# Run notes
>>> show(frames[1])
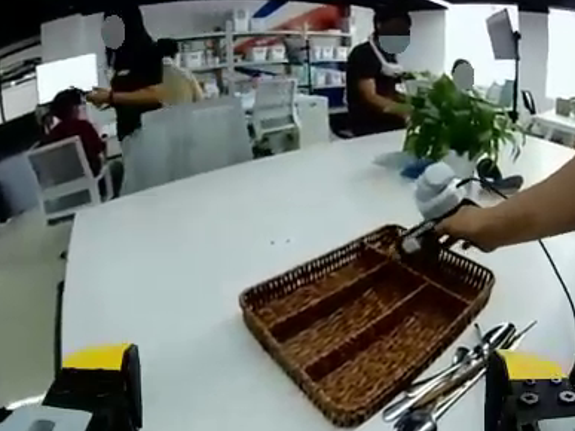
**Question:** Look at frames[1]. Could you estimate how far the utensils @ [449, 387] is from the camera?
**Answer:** 326 mm

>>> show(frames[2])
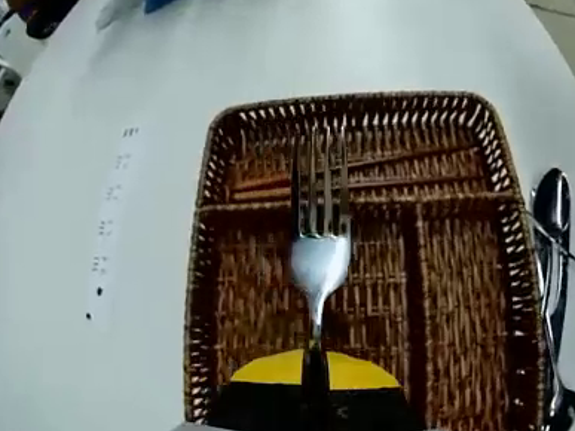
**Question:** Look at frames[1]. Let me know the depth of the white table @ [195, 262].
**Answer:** 640 mm

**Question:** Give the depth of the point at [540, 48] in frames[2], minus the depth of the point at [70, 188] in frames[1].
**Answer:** -1487 mm

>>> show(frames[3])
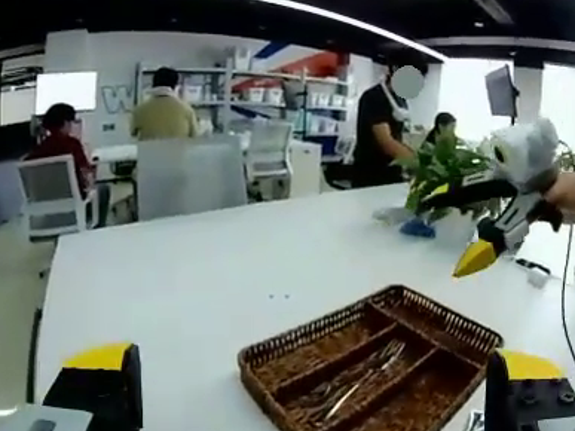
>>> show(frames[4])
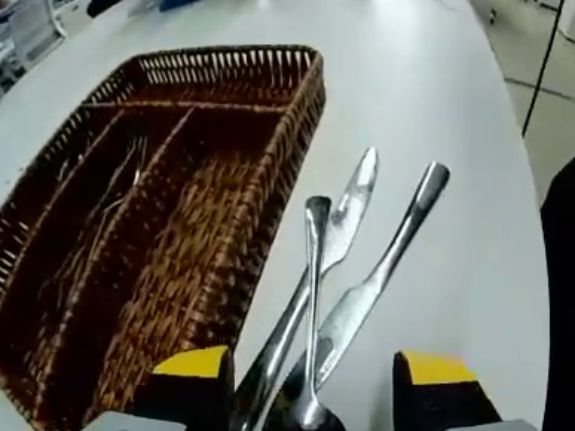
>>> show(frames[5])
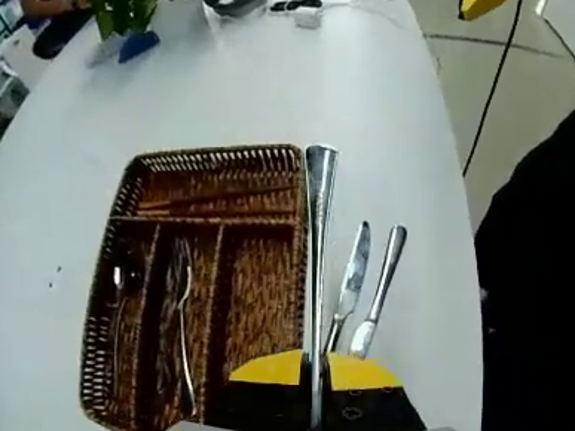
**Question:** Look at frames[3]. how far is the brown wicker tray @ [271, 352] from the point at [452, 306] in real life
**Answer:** 389 mm

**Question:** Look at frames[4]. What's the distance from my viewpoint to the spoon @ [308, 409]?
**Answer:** 145 mm

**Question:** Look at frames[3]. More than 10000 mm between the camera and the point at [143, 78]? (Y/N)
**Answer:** N

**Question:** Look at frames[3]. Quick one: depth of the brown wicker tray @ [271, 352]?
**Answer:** 446 mm

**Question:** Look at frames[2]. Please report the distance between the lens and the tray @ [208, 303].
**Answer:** 243 mm

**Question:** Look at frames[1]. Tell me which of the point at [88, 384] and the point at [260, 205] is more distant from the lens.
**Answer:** The point at [260, 205]

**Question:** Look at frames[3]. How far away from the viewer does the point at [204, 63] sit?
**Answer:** 4233 mm

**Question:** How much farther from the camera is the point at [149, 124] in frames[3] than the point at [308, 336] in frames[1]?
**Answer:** 1536 mm

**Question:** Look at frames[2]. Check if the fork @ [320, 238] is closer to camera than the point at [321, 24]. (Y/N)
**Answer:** Y

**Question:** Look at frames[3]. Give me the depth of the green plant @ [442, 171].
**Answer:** 774 mm

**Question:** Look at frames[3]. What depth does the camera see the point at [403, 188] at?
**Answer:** 1538 mm

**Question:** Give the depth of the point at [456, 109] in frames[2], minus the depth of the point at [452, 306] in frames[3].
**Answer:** -331 mm

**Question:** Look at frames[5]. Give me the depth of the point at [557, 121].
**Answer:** 1148 mm

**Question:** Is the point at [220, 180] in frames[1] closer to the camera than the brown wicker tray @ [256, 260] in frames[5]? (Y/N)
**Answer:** N

